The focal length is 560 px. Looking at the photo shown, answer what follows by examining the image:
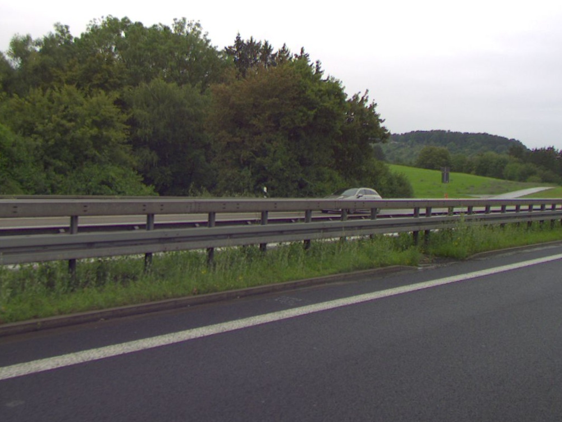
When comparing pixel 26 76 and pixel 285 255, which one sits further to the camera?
pixel 26 76

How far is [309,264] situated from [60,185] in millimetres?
17611

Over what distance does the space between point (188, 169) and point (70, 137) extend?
71.4 ft

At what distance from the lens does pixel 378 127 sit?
4413 centimetres

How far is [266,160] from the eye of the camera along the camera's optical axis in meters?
35.6

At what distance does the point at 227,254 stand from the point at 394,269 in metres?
4.32

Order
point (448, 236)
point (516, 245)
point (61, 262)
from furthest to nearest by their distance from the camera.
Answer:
point (516, 245), point (448, 236), point (61, 262)

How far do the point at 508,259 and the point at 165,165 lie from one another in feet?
112

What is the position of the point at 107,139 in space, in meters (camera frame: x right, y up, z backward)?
(-8.94, 3.57, -27.79)

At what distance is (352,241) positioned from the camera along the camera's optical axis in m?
11.8

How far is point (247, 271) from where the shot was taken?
360 inches

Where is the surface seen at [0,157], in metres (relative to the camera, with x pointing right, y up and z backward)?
(-12.25, 2.26, -22.71)

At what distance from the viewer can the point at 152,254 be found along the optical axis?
8.24m

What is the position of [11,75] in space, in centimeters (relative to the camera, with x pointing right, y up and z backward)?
(-2280, 1110, -4407)

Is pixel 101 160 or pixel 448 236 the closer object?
pixel 448 236

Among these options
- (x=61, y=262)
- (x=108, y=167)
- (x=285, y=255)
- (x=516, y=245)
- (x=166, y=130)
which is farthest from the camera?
(x=166, y=130)

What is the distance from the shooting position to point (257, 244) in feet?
33.8

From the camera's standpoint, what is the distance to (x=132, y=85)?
44.2 meters

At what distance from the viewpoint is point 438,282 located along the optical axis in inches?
393

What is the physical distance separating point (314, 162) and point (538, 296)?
3049 cm

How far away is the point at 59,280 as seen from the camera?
22.9 feet

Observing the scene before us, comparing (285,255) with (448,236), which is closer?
(285,255)

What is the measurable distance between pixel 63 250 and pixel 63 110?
21.2 meters
